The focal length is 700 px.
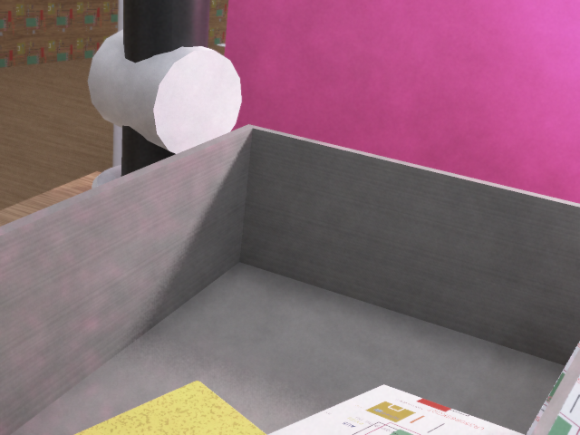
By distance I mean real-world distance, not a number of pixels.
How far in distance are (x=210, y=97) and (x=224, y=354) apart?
0.766 feet

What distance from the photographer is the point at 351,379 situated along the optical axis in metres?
0.457

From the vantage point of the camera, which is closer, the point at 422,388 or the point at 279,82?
the point at 422,388

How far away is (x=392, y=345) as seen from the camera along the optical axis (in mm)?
500

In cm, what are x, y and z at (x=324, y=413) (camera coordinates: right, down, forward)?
(1.8, 10.2, 36.6)

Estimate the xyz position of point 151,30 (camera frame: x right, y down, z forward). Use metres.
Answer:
(-0.111, -0.151, 0.566)

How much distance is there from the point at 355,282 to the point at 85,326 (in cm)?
22.2

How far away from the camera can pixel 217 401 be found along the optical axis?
367 millimetres

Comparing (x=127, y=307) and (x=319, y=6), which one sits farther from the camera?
(x=319, y=6)

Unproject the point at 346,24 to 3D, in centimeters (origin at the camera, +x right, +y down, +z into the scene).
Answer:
(7.3, -24.9, 90.7)

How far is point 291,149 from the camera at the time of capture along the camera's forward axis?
54.0cm

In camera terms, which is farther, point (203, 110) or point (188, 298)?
point (203, 110)

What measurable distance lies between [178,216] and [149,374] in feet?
0.352

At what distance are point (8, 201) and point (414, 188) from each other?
2006mm

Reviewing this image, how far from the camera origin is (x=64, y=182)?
96.76 inches

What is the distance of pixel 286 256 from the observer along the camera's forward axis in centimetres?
57.2

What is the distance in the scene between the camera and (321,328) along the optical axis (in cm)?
51.0

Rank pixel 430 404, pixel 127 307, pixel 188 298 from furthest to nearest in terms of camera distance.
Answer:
pixel 188 298, pixel 127 307, pixel 430 404

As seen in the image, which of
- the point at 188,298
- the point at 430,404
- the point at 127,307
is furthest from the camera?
the point at 188,298

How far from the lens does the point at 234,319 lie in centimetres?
50.8

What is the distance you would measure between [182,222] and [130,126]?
0.160 metres

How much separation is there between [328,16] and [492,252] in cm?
51.2

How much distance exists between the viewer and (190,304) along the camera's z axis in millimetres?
519
